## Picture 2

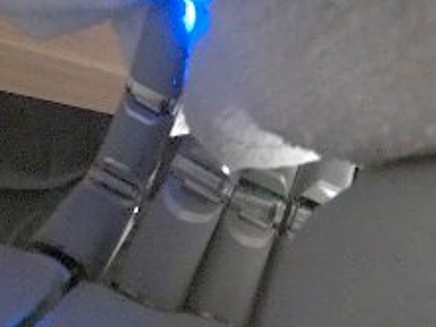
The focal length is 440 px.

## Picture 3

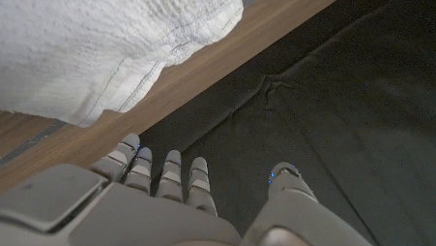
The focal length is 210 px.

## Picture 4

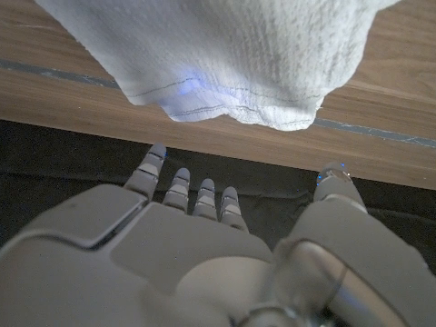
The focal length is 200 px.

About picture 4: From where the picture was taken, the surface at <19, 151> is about 18.6 inches away.
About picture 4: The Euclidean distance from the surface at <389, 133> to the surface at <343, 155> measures 4.5 inches.
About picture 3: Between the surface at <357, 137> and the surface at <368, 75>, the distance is 6.0 inches.
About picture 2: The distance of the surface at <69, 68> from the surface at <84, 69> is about 0.3 inches.
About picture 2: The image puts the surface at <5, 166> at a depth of 15.1 inches.
